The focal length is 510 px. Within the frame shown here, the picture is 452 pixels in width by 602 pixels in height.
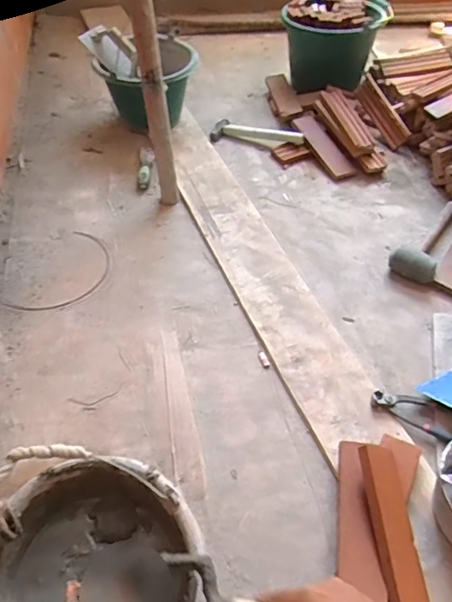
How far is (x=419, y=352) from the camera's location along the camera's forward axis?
954 mm

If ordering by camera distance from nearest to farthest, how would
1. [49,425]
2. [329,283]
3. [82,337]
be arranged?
[49,425] < [82,337] < [329,283]

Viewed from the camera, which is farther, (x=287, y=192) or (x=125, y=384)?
(x=287, y=192)

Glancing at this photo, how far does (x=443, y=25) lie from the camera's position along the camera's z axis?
190.9 cm

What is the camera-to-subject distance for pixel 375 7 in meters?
1.426

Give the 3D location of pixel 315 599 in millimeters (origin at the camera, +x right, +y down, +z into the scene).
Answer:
(74, 247, 422)

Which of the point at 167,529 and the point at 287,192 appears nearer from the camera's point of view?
the point at 167,529

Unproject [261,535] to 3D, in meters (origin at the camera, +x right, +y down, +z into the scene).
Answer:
(0.051, 0.342, 0.745)

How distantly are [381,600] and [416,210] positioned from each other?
877mm

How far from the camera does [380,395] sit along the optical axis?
0.862 metres

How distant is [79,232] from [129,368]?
0.389m

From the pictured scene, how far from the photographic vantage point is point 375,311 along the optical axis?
102.5 centimetres

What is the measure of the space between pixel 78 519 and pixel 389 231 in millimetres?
892

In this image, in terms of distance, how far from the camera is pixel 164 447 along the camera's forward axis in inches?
32.50

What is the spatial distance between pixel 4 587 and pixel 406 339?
754mm

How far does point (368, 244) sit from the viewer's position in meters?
1.142

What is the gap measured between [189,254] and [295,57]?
0.756m

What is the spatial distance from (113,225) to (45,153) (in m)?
0.343

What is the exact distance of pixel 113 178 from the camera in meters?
1.283

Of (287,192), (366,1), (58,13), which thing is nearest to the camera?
(287,192)

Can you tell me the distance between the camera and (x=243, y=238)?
1.136m

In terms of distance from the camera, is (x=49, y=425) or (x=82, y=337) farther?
(x=82, y=337)

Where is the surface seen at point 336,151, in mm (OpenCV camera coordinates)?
(285, -387, 1308)
